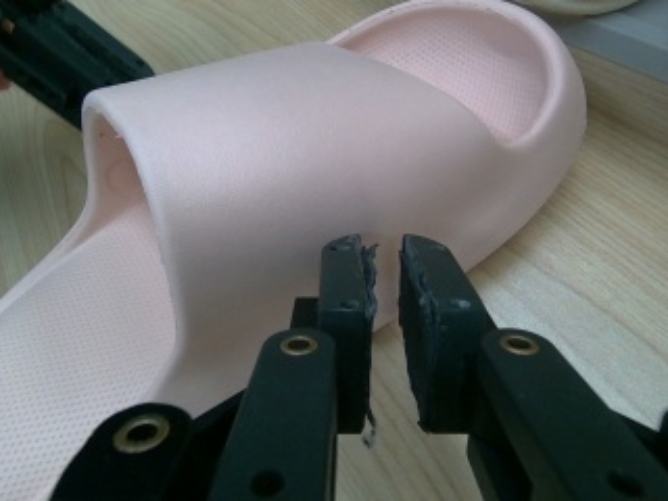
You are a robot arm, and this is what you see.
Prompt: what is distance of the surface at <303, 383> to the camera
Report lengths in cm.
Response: 6.2 cm

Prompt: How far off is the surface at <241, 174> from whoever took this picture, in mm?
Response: 81 mm

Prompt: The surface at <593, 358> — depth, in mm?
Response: 124 mm

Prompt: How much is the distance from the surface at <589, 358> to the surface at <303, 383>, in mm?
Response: 99 mm

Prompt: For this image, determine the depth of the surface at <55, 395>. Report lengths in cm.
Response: 12.8 cm

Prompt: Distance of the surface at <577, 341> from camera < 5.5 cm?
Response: no

